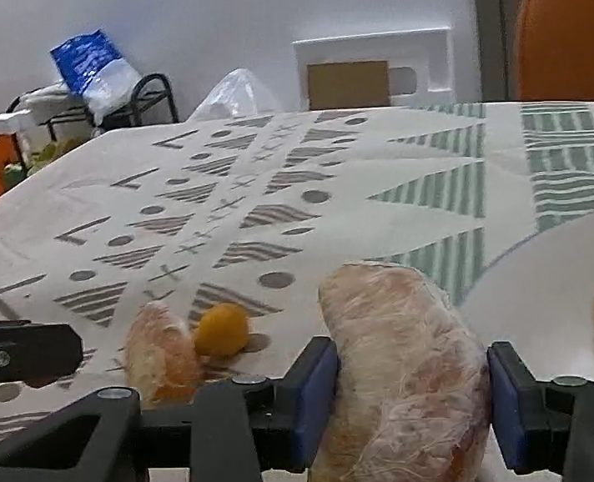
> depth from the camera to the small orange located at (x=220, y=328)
286 millimeters
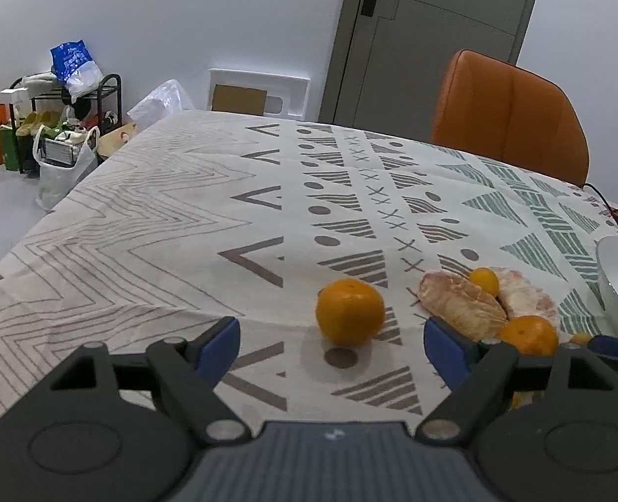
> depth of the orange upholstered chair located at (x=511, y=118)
732 millimeters
